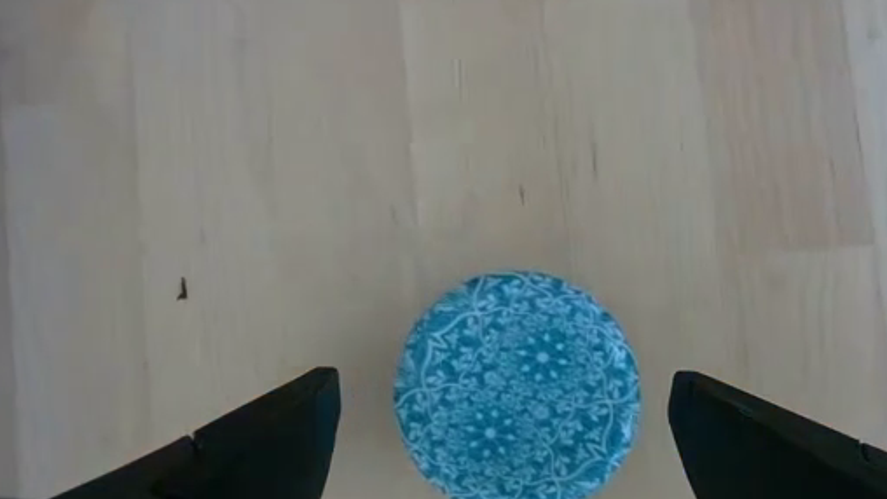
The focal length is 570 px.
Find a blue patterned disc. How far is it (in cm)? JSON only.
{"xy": [517, 391], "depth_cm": 14.0}
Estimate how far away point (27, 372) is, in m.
0.188
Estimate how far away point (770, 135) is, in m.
0.179
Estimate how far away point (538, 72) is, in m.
0.185
